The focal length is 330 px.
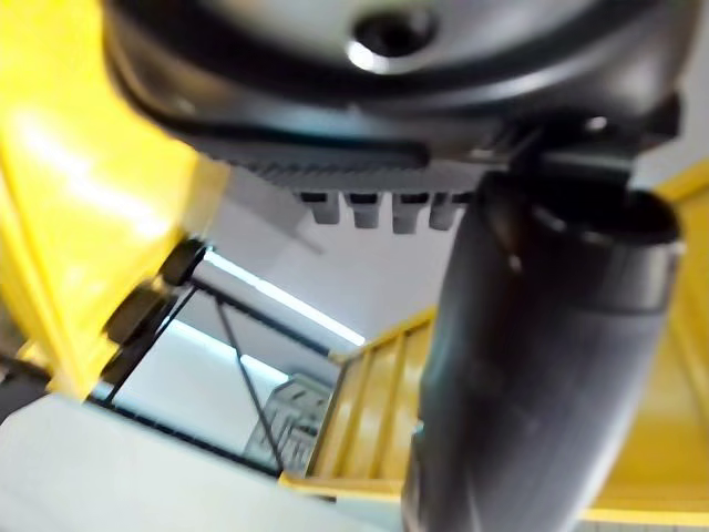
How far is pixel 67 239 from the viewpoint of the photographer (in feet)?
1.049

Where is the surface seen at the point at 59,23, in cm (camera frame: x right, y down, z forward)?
(-16.1, -13.5, 16.6)

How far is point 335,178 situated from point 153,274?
0.819 metres

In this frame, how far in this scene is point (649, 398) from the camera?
0.713ft

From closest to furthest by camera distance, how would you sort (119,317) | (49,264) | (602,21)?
(602,21), (49,264), (119,317)

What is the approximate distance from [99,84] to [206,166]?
421 mm

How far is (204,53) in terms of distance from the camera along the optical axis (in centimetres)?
4.2

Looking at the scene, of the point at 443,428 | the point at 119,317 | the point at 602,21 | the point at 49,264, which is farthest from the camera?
the point at 119,317

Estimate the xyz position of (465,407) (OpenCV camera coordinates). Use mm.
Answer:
(17, 21, 59)

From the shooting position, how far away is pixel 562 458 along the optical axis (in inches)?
2.13

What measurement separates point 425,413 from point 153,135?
0.413 meters

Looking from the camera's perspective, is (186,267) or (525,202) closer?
(525,202)

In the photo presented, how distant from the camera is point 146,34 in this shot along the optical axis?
0.041m

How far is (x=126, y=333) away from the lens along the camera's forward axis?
655 mm

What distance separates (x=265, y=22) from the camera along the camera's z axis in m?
0.041

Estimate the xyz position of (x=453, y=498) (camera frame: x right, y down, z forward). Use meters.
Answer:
(0.016, 0.041, 0.064)

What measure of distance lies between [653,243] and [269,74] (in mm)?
54

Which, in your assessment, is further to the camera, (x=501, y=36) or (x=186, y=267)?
(x=186, y=267)

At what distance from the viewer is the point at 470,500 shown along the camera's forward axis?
62 mm

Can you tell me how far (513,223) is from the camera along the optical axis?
0.158 ft

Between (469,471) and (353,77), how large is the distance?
66mm

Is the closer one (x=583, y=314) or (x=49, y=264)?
(x=583, y=314)

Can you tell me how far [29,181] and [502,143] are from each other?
30.3 cm
